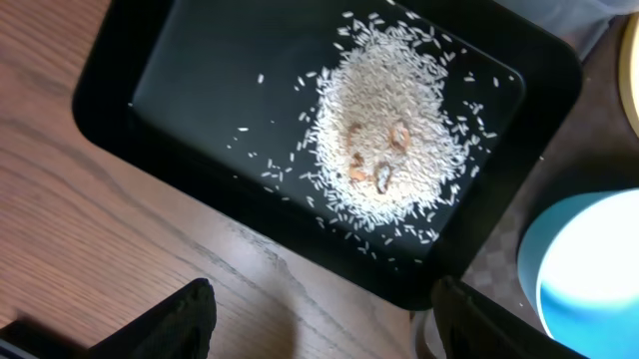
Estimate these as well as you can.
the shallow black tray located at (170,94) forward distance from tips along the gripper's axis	6.7 inches
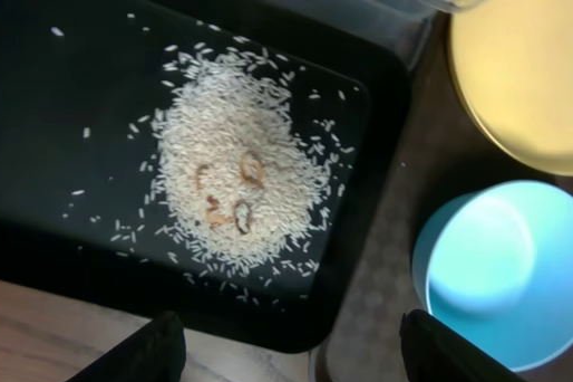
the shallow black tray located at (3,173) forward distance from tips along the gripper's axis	5.4 inches
